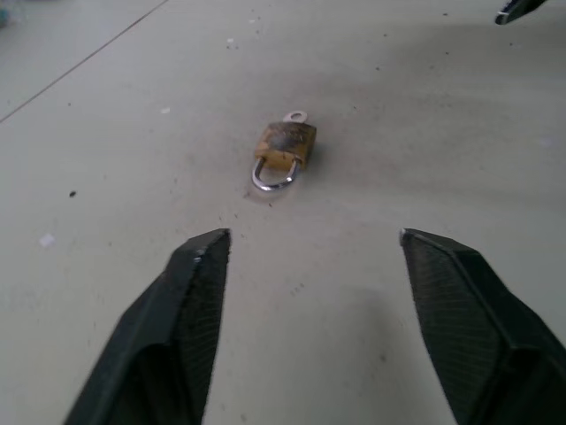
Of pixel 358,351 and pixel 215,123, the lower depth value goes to pixel 358,351.
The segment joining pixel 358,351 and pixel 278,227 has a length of 6 centimeters.
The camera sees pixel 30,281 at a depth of 13 centimeters.
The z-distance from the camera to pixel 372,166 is 15 centimeters.
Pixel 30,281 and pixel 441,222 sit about 15 centimeters from each other.
